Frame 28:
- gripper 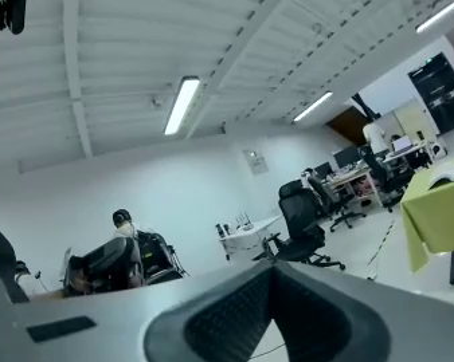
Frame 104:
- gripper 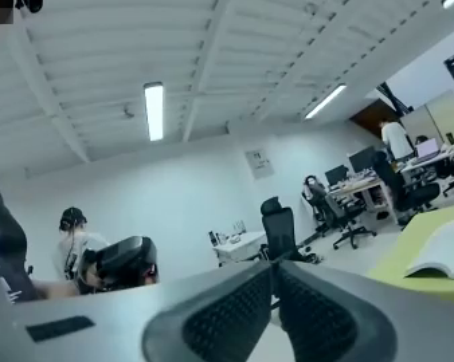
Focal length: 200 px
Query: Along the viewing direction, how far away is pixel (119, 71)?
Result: About 6.7 feet
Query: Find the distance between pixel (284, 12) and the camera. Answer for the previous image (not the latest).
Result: About 6.2 feet
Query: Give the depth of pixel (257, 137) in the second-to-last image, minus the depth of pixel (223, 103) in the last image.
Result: 4.0 feet
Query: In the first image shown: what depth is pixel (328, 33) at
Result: About 7.9 feet
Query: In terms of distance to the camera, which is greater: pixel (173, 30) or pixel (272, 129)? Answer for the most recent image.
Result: Pixel (272, 129)
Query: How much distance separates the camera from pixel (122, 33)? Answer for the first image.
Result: About 5.3 feet
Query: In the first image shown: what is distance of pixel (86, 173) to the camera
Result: About 10.1 feet
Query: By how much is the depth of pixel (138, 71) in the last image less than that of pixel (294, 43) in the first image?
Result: 1.2 feet
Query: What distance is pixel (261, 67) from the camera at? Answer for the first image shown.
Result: About 9.6 feet
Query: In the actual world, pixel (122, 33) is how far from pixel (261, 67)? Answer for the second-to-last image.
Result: About 6.8 feet
